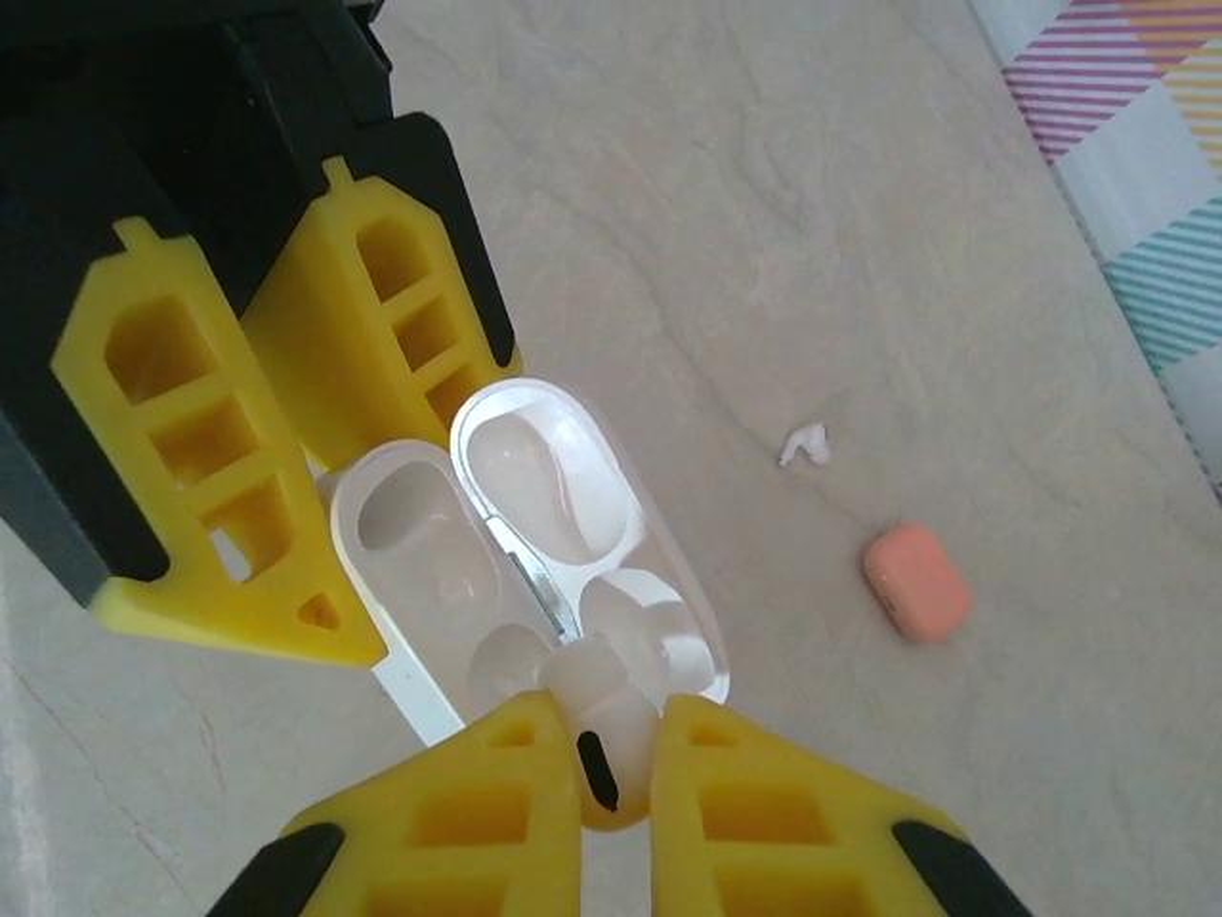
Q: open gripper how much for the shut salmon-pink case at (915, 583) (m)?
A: It measures about 0.044 meters.
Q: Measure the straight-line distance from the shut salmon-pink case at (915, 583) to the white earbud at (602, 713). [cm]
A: Around 34.7 centimeters.
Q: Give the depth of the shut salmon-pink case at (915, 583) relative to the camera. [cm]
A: I'd say 39.0 centimeters.
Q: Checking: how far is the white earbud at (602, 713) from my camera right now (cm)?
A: 8.6 centimeters.
